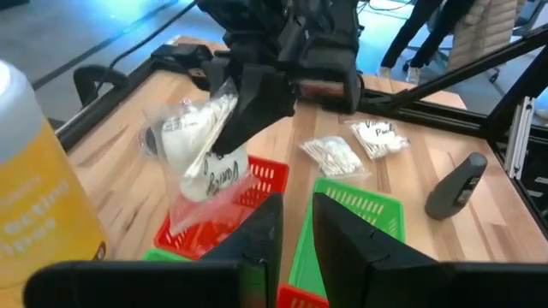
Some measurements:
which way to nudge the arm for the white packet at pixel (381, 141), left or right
right

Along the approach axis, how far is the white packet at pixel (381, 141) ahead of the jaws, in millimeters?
approx. 367 mm

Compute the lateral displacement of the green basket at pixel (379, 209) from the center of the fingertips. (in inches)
right 4.9 in

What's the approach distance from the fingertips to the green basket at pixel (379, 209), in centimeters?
approx. 21.8 cm

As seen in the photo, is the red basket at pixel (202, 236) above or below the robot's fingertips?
below

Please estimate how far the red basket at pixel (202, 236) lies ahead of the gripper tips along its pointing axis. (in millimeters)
approx. 183 mm

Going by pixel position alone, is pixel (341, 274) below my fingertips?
yes

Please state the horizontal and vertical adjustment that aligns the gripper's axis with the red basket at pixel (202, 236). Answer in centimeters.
left 9.9 cm, down 14.9 cm

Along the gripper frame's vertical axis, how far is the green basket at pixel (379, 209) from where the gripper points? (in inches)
down 5.2 in

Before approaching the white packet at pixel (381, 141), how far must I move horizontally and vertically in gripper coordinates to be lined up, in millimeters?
right 173 mm, down 85 mm

